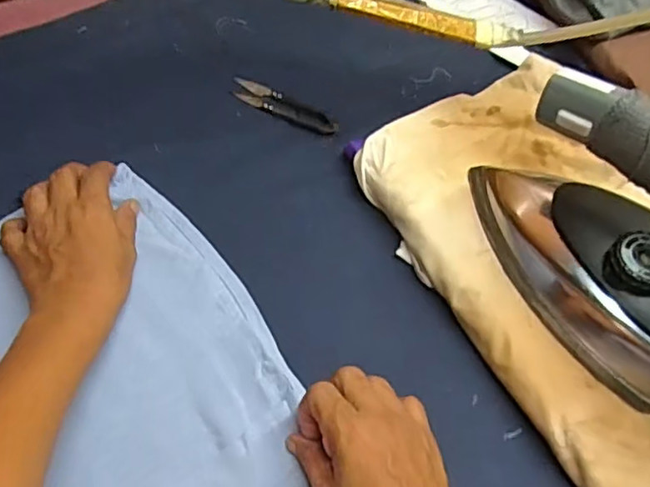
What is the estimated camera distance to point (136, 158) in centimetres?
47.9

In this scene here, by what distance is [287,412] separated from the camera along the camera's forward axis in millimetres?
395

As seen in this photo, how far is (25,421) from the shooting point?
29.0cm

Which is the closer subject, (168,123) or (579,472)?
(579,472)

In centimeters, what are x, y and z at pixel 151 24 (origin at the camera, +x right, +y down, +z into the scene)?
(-15.9, -20.1, 55.1)

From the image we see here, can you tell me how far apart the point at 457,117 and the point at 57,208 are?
316 mm

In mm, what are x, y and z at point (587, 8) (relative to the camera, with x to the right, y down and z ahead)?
(226, -204, 542)

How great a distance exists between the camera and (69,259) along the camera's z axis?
38.7 cm

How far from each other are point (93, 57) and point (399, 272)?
0.325m

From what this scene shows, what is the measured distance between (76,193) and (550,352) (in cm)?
33.5

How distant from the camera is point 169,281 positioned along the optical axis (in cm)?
43.0

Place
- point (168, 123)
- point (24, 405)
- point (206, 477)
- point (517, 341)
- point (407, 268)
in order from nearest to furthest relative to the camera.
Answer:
1. point (24, 405)
2. point (206, 477)
3. point (517, 341)
4. point (407, 268)
5. point (168, 123)

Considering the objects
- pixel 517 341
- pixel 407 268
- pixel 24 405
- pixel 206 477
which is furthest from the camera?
pixel 407 268

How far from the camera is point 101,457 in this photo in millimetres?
363

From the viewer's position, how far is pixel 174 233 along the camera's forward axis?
45.1cm

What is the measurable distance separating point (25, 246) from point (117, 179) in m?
0.092

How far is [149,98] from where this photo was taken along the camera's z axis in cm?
51.0

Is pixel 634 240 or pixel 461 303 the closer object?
pixel 634 240

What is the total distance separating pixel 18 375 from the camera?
312 millimetres

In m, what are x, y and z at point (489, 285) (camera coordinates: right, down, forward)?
(0.112, 0.029, 0.424)

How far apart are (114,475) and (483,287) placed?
0.266m

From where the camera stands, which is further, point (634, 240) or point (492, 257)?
point (492, 257)

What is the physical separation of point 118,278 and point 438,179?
0.242 meters
